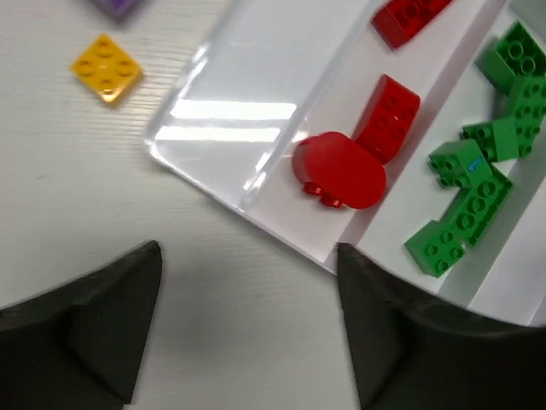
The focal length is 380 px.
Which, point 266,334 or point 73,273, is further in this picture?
point 266,334

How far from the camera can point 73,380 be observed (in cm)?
7.9

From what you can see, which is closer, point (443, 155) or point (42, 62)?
point (42, 62)

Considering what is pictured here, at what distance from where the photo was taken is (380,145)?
276 mm

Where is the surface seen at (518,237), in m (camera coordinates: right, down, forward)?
(0.218, 0.029, 0.337)

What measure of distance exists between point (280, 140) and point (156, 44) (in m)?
0.107

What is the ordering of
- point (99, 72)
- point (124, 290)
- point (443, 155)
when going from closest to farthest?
point (124, 290), point (99, 72), point (443, 155)

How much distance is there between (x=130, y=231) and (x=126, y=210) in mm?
15

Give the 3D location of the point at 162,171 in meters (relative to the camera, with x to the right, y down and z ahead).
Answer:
(-0.077, -0.023, 0.262)

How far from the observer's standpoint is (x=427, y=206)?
1.016ft

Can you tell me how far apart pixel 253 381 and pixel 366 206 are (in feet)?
0.525

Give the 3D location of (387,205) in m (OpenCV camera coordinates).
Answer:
(0.090, 0.000, 0.301)

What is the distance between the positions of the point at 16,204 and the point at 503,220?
357 mm

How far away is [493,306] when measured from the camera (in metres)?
0.337

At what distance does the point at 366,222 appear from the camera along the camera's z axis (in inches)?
10.97

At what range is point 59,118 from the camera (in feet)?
0.797

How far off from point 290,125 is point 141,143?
106 millimetres

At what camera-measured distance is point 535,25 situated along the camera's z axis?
0.316 m

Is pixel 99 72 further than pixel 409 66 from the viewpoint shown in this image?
No

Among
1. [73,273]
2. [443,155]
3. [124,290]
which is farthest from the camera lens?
[443,155]

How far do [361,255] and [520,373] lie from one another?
77 mm

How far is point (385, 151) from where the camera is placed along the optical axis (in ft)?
0.910

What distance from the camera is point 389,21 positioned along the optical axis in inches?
10.69
